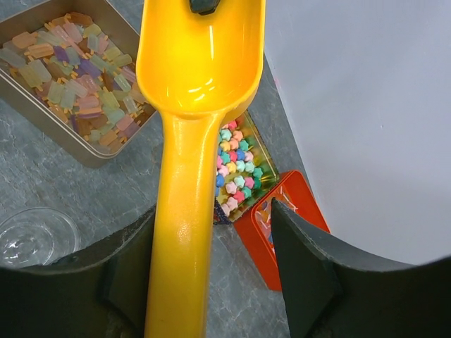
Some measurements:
Should the hand be moved left or right to match up with the yellow scoop at (x=199, y=65)? Answer: In this image, the yellow scoop at (x=199, y=65) sits on the gripper's left.
Tell me how much farther the gripper must advance to line up with the yellow scoop at (x=199, y=65). [centimeters] Answer: The gripper's remaining advance to be level with the yellow scoop at (x=199, y=65) is 6.1 centimetres.
What lateral offset separates the shallow metal tin at (x=32, y=19) from the gripper's fingertips? [centimeters] Answer: The off-center distance of the shallow metal tin at (x=32, y=19) from the gripper centerline is 23.4 centimetres to the left.
